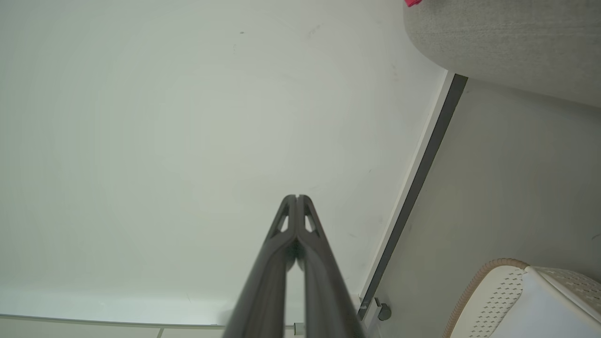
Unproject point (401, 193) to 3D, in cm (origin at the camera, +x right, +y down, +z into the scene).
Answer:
(35.6, 2.3, 78.6)

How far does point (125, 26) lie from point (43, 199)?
62.7cm

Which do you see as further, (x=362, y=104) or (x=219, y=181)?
(x=219, y=181)

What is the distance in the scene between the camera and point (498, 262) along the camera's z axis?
35.7 cm

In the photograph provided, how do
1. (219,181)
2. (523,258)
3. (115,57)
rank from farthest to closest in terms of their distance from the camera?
(219,181), (115,57), (523,258)

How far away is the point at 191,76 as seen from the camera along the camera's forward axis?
56.7 cm

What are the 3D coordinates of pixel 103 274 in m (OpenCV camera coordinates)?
(-0.794, 0.363, 0.917)

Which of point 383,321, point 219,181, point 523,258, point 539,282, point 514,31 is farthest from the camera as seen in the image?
point 383,321

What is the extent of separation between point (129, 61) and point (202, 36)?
7.45 inches

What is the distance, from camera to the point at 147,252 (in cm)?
86.7

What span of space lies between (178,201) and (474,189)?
2.850ft

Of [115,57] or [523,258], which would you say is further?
[115,57]

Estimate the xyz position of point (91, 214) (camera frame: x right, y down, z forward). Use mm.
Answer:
(-695, 96, 757)

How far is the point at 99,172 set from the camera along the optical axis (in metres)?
0.68

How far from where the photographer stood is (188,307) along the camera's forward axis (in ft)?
3.47

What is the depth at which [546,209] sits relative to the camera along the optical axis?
0.41 m

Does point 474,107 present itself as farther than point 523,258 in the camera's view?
Yes

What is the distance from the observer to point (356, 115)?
0.64 metres

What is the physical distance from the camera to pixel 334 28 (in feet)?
1.74

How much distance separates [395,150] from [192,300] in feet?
3.48

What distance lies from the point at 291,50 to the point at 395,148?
40.6cm

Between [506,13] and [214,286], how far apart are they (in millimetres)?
1140

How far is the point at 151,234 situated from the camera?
0.82 m
